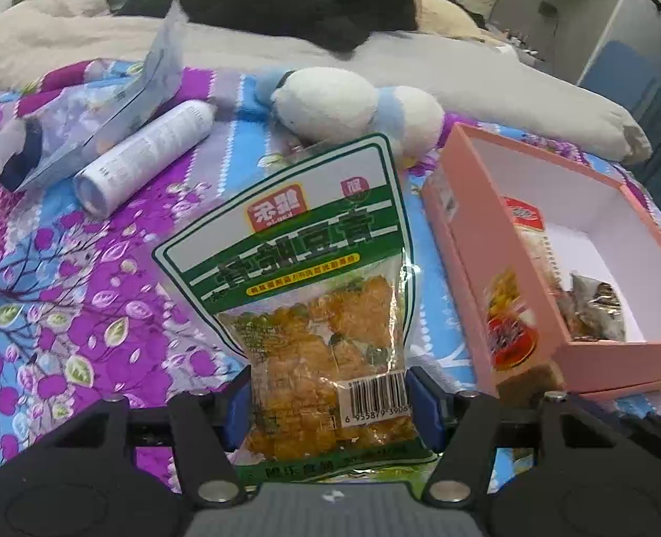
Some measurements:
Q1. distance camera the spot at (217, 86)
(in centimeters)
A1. Estimated at 50.9 centimetres.

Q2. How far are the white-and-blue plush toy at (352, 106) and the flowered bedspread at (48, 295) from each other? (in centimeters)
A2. Close to 40.3 centimetres.

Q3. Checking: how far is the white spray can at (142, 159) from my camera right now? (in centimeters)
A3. Around 38.1 centimetres.

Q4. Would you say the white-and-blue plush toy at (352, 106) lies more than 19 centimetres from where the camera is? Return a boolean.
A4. True

